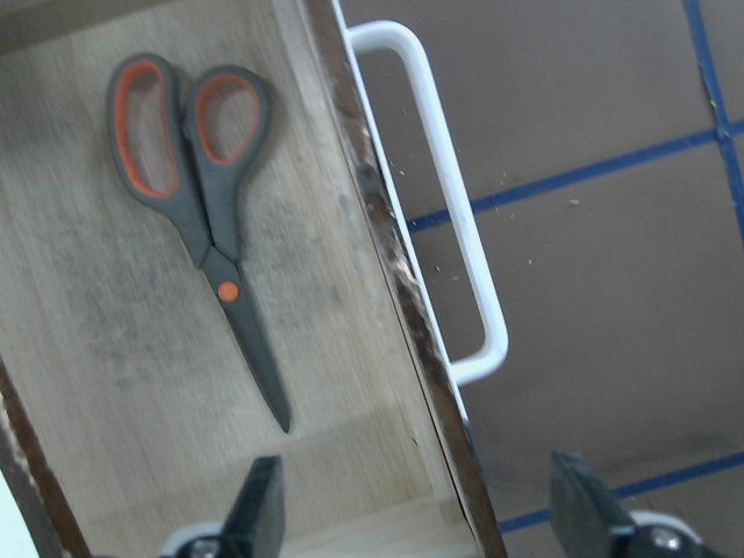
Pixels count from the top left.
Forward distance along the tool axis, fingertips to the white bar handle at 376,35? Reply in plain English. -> In the pointing direction, the distance still to close between the jaws and the white bar handle at 376,35 is 3 inches.
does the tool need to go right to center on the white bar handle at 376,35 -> nope
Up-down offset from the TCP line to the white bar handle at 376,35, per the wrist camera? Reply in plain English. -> From the hand camera's perspective, the white bar handle at 376,35 is offset from the gripper centerline by 6 inches up.
